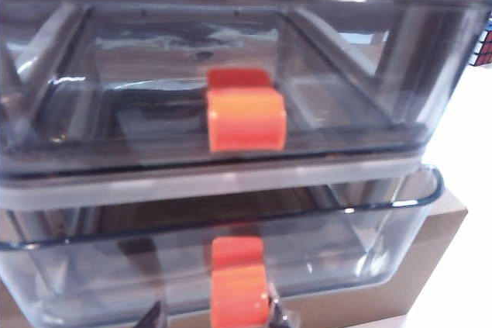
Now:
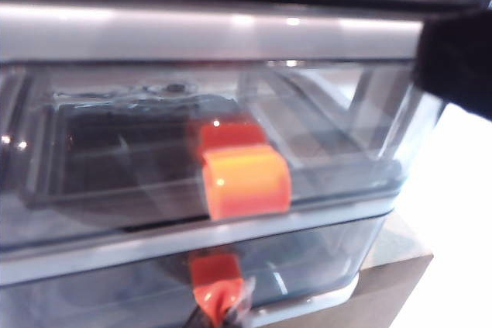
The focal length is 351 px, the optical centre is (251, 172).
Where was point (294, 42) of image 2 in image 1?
out of view
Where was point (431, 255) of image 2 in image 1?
[465, 210]
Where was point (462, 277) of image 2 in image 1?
out of view
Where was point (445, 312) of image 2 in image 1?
[481, 281]
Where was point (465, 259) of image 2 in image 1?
out of view
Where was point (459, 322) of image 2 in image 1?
out of view
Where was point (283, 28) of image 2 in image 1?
out of view
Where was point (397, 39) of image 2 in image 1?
out of view
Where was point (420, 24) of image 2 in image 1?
out of view
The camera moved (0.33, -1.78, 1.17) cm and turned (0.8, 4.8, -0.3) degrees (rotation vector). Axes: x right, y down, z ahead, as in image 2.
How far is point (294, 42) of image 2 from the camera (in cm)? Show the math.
Same point in image 1: out of view, so can't triangulate
Estimated depth ≈ 6.7 cm
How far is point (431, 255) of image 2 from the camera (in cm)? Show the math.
Same point in image 1: (465, 210)
Lens distortion: small
Without the rotation = (465, 210) rotated by (-0.8, -4.8, 0.3) degrees = (427, 214)
Parallax in y = 214 − 255 = -41 px
Pixels from centre = 214 − 172 = 42 px
Depth = (focal length × move down − pixels from centre × move ahead) ÷ parallax = (351 × (-1.78) − 42 × 1.17) ÷ (-41) = (-624.78 − 49.14) ÷ (-41) = -673.92 ÷ (-41) = 16.4 cm
